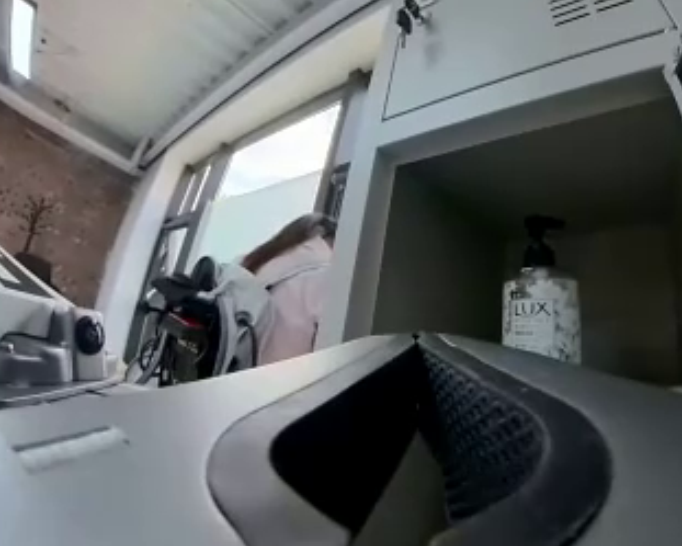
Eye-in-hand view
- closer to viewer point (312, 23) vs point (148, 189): Point (312, 23).
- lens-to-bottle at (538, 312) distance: 24.9 centimetres.
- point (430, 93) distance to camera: 24.9 centimetres.
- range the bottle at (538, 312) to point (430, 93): 21.1 centimetres.
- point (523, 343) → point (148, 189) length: 385.5 centimetres.
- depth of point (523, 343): 25.5 centimetres.
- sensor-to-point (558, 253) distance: 48.3 centimetres.
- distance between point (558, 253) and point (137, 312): 357.3 centimetres.
